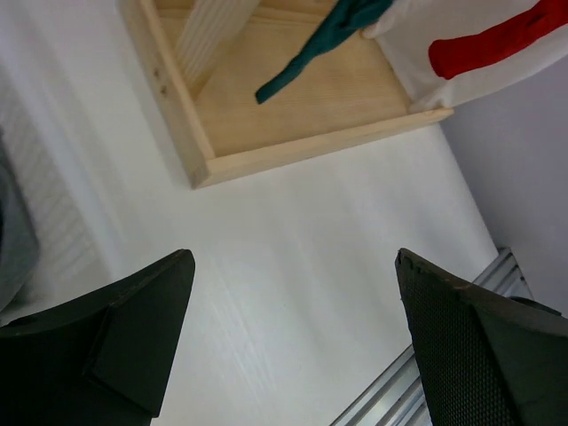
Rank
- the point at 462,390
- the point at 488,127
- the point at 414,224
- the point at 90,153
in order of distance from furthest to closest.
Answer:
1. the point at 488,127
2. the point at 414,224
3. the point at 90,153
4. the point at 462,390

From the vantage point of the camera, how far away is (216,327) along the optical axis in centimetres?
36.2

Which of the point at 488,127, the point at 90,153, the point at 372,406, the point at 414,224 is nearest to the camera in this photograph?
the point at 90,153

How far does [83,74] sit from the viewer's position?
35.8 cm

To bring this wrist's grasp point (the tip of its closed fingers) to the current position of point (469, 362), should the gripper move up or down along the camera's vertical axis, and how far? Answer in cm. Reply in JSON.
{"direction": "down", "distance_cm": 1.8}

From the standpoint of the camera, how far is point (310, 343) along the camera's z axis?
419 mm

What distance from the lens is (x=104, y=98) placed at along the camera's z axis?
1.192 ft

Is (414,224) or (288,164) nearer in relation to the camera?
(288,164)

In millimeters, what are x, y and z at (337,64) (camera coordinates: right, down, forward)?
(86, -260, 602)

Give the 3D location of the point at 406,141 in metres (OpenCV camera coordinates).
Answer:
(0.225, -0.138, 0.662)

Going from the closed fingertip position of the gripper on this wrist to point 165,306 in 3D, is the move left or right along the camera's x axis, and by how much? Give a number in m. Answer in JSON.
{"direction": "left", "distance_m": 0.044}

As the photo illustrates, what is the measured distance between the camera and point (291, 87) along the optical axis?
0.520 metres

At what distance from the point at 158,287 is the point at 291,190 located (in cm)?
36.3

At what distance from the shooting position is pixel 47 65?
0.341 m

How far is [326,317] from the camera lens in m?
0.443

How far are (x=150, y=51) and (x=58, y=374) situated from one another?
1.255 feet

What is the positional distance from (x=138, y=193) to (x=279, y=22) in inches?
14.25

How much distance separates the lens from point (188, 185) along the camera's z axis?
0.389m

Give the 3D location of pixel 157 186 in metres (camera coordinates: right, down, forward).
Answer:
(-0.140, -0.028, 0.368)

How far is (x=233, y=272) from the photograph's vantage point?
15.35 inches

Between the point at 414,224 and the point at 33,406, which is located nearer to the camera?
the point at 33,406

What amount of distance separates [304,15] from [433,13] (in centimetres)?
24.3

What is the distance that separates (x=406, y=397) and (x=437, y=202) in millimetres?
354

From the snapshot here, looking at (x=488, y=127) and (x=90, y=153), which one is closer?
(x=90, y=153)

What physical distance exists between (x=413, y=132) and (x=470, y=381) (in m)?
0.664

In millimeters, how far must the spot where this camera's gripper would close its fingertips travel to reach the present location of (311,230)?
322

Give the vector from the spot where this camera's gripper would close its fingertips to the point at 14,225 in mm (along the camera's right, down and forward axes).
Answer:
(-192, -11, 90)
